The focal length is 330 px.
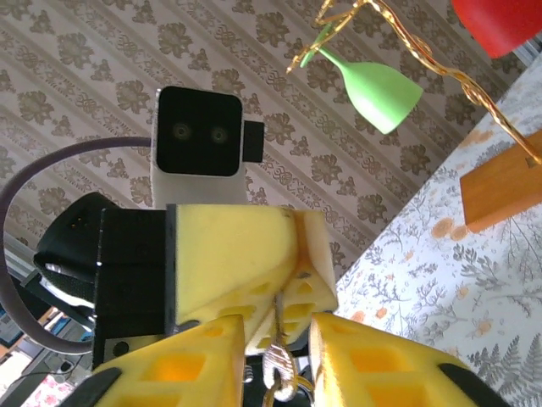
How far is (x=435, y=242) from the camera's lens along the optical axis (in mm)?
505

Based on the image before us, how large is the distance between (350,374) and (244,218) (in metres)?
0.04

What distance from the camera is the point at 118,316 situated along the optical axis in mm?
133

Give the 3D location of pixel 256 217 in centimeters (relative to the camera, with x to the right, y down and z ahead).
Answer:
(-0.4, 0.4, 8.5)

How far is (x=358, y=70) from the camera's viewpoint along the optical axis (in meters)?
0.48

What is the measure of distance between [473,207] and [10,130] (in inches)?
33.85

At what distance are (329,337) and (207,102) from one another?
122 mm

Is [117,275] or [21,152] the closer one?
[117,275]

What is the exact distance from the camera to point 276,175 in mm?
716

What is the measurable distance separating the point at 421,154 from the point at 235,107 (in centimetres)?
65.9

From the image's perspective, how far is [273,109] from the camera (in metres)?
0.69

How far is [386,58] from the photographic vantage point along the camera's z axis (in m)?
0.68

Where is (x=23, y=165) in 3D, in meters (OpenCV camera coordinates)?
(-0.524, -0.078, 0.684)

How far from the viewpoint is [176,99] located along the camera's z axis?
152 mm

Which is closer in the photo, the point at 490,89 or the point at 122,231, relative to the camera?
the point at 122,231

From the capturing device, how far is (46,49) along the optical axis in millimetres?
645

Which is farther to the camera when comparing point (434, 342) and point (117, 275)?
point (434, 342)

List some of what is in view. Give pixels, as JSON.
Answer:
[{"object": "padlock", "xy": [278, 373]}]
